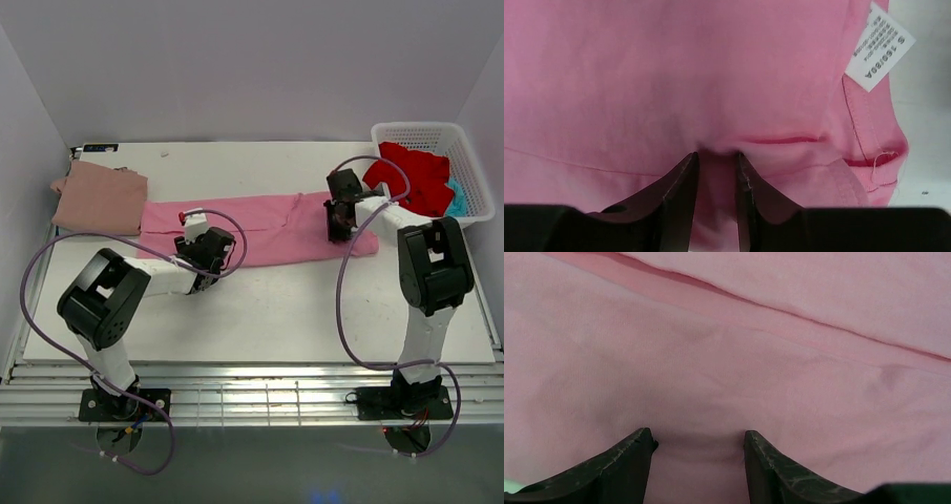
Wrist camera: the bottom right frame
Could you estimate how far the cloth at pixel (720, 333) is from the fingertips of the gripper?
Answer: 0.055 m.
